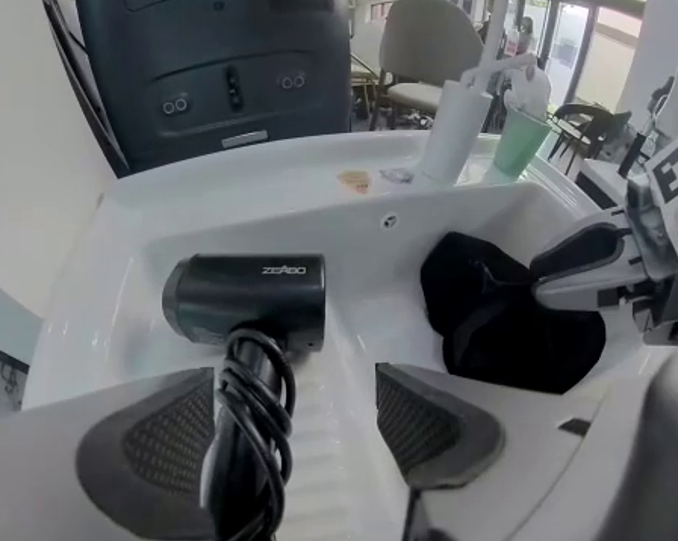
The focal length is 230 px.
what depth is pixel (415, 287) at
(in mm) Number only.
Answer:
355
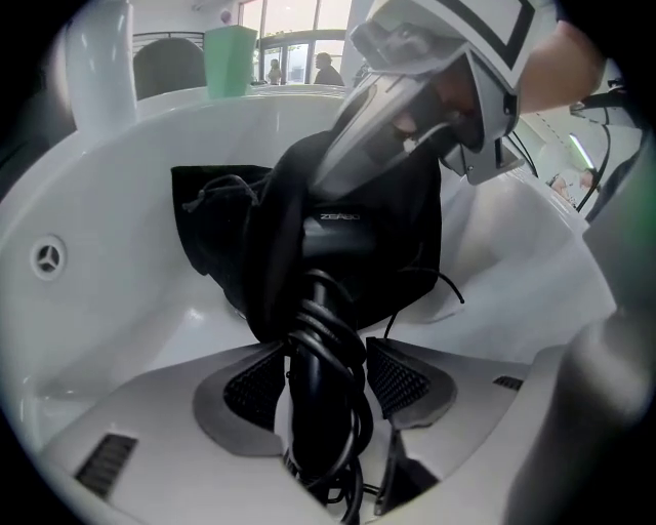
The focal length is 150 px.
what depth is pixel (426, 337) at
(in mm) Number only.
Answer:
139
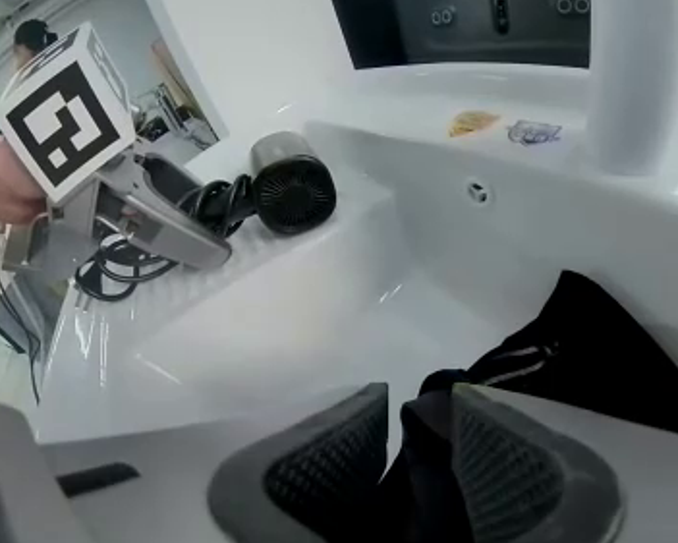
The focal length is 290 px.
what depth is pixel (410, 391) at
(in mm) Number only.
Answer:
239
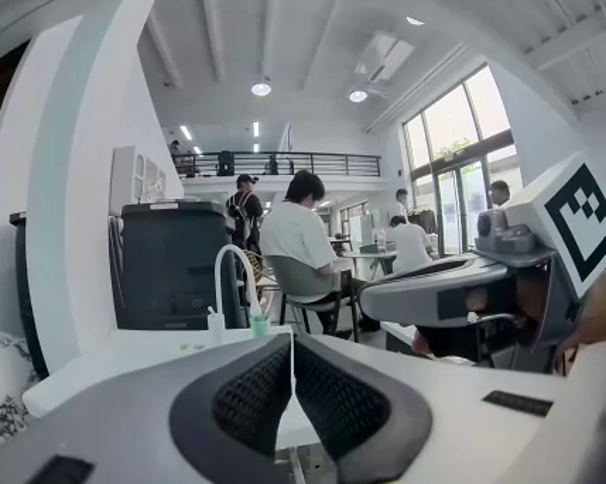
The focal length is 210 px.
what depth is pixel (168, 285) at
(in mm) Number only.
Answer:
888
